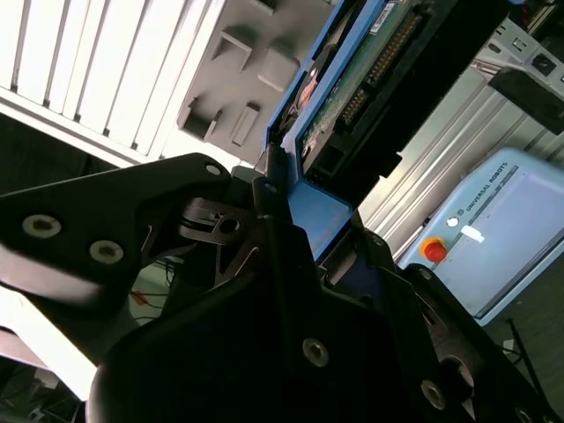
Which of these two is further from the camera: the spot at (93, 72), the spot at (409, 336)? The spot at (93, 72).
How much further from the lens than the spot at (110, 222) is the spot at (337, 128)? 5.1 cm.
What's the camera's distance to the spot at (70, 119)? 46.3 cm.
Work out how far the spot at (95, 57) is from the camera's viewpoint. 42.2 cm.
